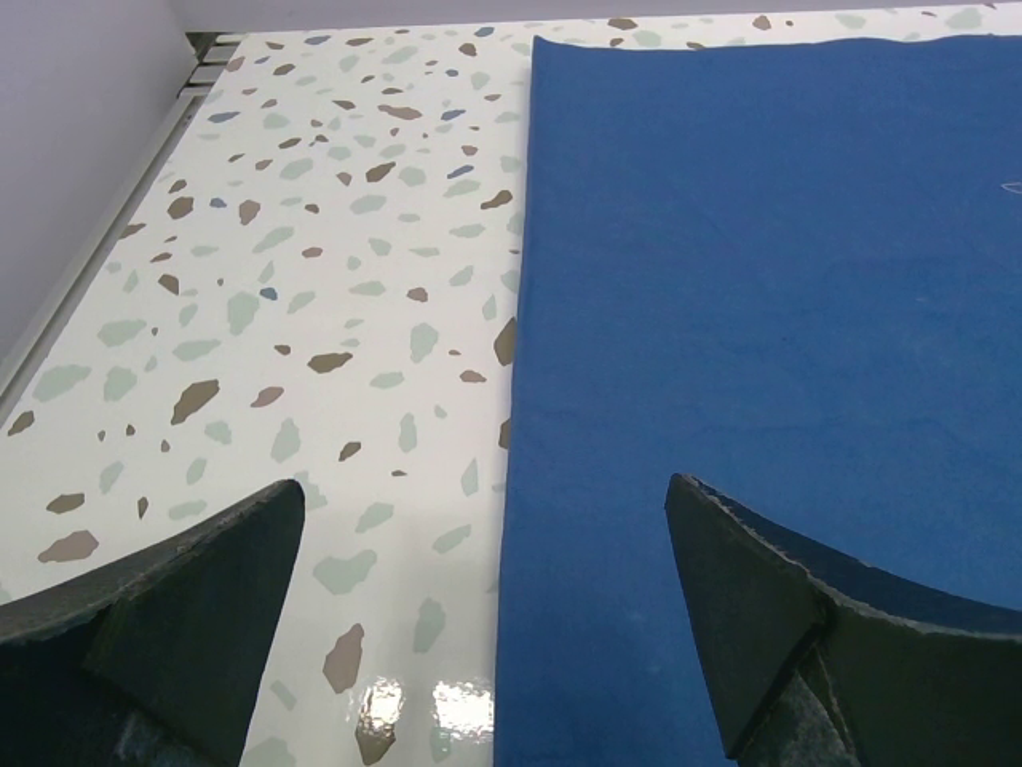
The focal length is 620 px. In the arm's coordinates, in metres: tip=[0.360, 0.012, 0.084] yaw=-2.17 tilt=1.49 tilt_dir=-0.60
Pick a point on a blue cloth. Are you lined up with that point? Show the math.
Blue cloth: pixel (772, 307)
Spot straight below the gripper: (513, 592)
Error right in the image ≈ 0.113 m
Error up in the image ≈ 0.118 m
Image right, in the arm's axes = (cos(yaw), sin(yaw)) = (cos(-2.17), sin(-2.17)) = (-0.564, -0.826)
Image up, in the arm's axes = (-sin(yaw), cos(yaw)) = (0.826, -0.564)
Move = error right * image right + error up * image up = 0.113 * (-0.564, -0.826) + 0.118 * (0.826, -0.564) = (0.034, -0.160) m
Goal = tip + move = (0.360, 0.012) + (0.034, -0.160) = (0.394, -0.148) m
Distance to move = sqrt(0.034^2 + (-0.160)^2) = 0.164 m
Lined up (within 0.02 m)? 0.164 >= 0.02, so no
